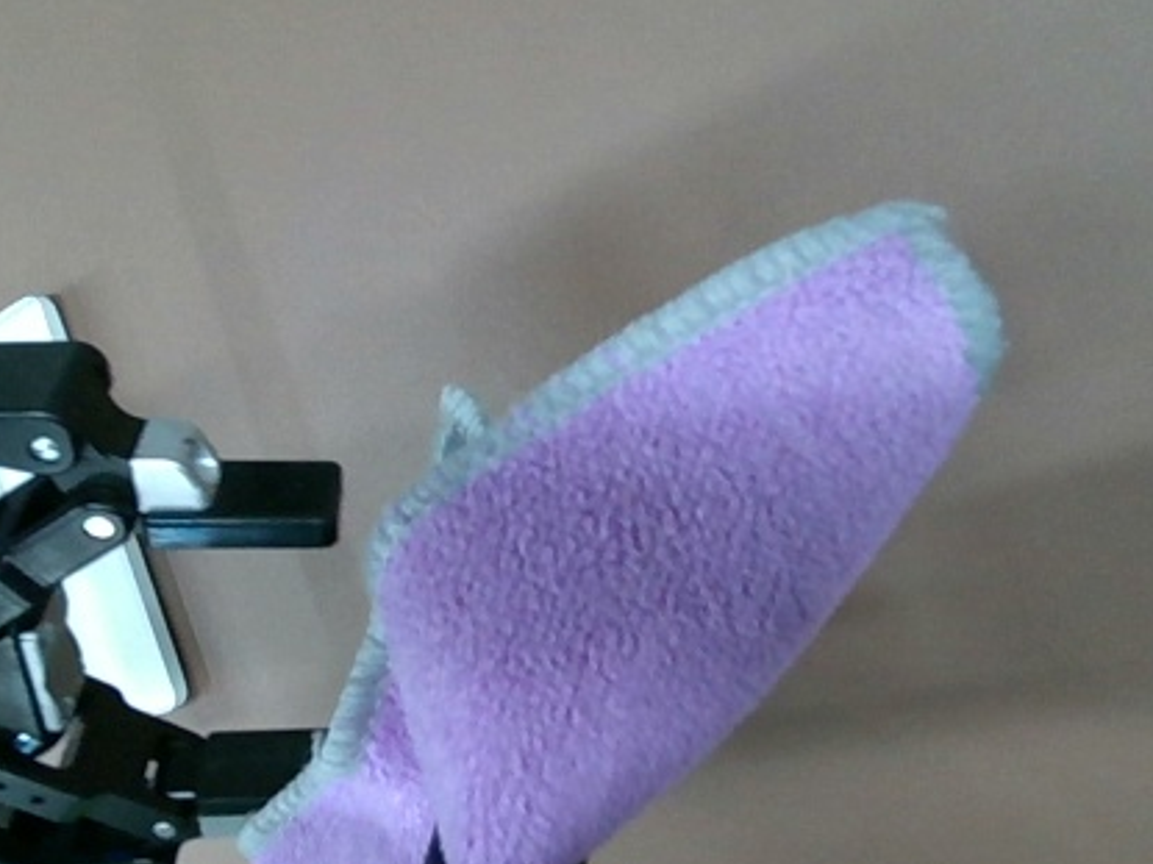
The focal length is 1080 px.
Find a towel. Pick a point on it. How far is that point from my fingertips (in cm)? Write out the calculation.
Where the fingertips would meet: pixel (514, 856), depth ≈ 16.4 cm
Towel: pixel (612, 559), depth ≈ 13.2 cm
Ahead = object depth - fingertip depth = 13.2 - 16.4 = -3.2 cm
Right of the fingertips ≈ 1.4 cm
Down from the fingertips ≈ -4.8 cm
Distance = √(ahead² + right² + down²) = √((-3.2)² + 1.4² + (-4.8)²) = 5.9 cm
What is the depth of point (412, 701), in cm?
13.4
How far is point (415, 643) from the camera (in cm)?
13.3
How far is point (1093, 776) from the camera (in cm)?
36.3
